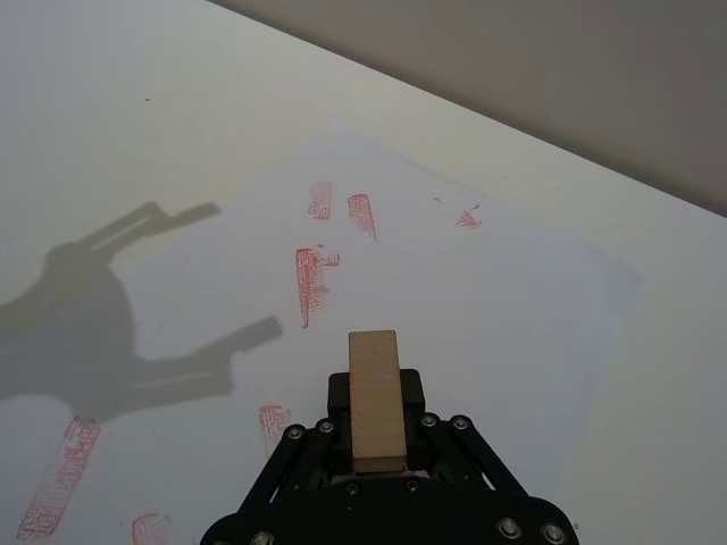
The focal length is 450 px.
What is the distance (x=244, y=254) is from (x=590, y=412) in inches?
6.85

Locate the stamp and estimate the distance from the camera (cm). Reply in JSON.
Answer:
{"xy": [375, 392], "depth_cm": 15.3}

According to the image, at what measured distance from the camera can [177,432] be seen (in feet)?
0.57

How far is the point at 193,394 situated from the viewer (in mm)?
182

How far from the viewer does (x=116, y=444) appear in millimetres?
169

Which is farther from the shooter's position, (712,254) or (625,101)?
(625,101)

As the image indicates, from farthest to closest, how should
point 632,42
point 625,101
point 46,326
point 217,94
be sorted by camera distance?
point 217,94, point 625,101, point 632,42, point 46,326

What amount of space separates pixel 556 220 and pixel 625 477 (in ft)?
0.44

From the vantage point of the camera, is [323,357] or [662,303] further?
[662,303]

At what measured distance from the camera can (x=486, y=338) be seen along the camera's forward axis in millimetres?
205

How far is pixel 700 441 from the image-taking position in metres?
0.18

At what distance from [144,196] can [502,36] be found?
238 mm

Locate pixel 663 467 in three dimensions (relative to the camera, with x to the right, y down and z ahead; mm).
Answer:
(120, 77, 176)

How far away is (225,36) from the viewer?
35.3 cm

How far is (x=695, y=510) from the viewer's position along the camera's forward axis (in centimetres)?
16.8

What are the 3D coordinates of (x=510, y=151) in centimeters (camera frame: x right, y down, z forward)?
(9.5, -7.8, 28.6)

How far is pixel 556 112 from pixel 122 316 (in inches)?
11.17

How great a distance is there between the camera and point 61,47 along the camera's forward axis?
1.101 feet
